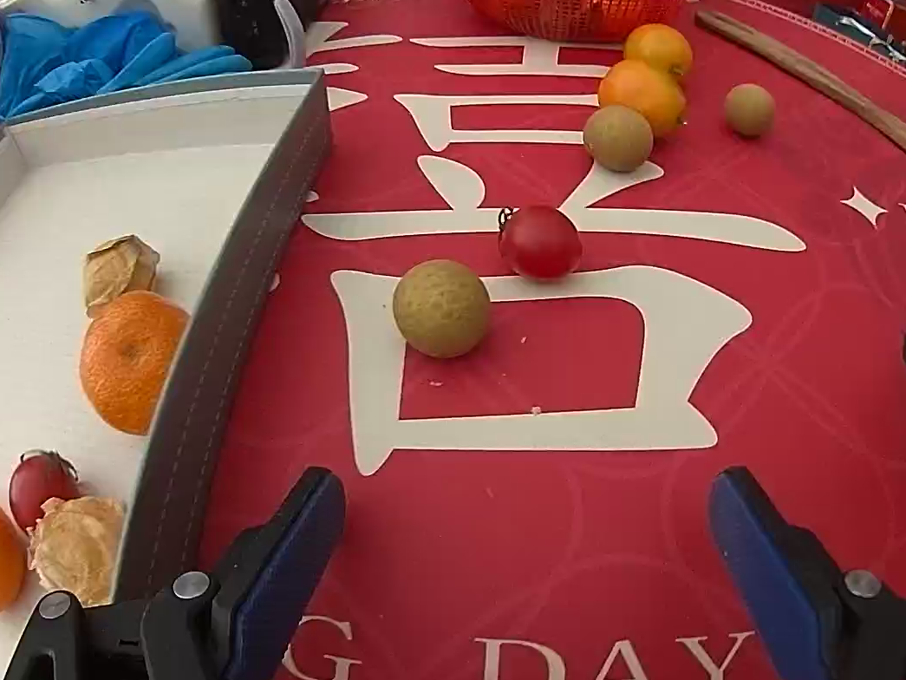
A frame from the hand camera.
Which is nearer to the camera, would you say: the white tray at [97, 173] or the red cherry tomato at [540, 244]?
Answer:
It looks like the red cherry tomato is nearer.
